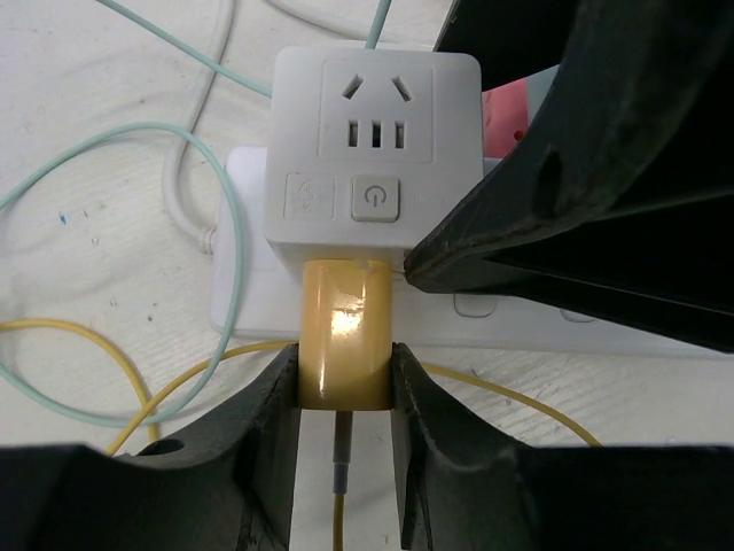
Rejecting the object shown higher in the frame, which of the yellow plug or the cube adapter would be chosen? The yellow plug
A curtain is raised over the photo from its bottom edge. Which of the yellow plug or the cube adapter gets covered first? The yellow plug
